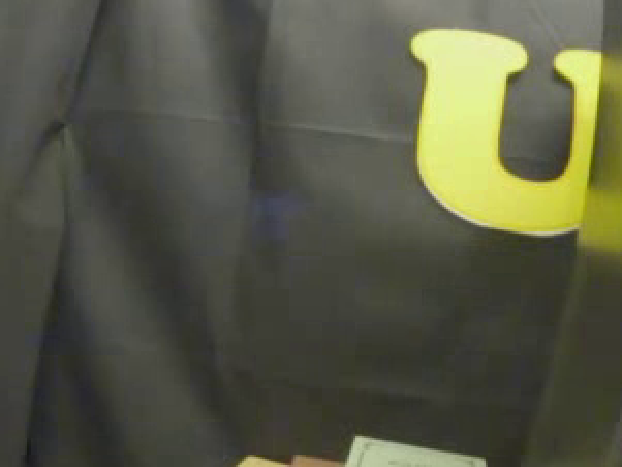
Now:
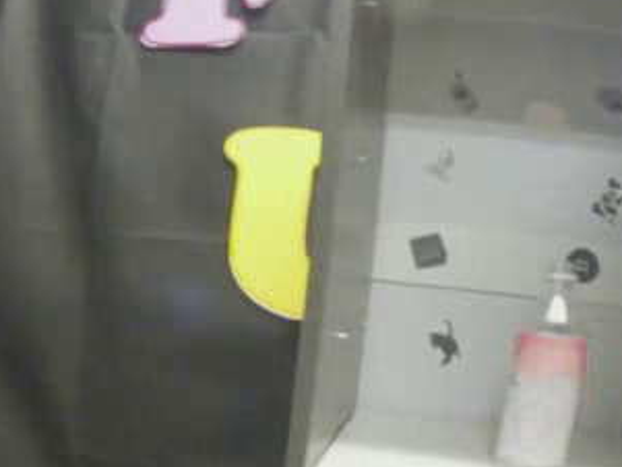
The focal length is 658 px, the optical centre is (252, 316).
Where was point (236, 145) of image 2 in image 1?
[424, 45]
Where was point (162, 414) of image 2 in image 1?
[332, 326]
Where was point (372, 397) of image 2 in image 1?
hidden
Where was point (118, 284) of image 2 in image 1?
[291, 183]
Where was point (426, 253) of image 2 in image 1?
out of view
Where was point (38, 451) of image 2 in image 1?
[181, 366]
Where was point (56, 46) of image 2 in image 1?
out of view
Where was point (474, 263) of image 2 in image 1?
out of view
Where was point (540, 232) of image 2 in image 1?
out of view
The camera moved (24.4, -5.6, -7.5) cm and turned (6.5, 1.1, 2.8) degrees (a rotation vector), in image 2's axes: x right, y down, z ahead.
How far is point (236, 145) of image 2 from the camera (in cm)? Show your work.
Match in image 1: (424, 45)
Lens distortion: too large to triangulate
Depth ≈ 100.9 cm
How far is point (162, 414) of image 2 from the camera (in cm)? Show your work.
Match in image 1: (332, 326)
Lens distortion: too large to triangulate
Depth ≈ 101.8 cm
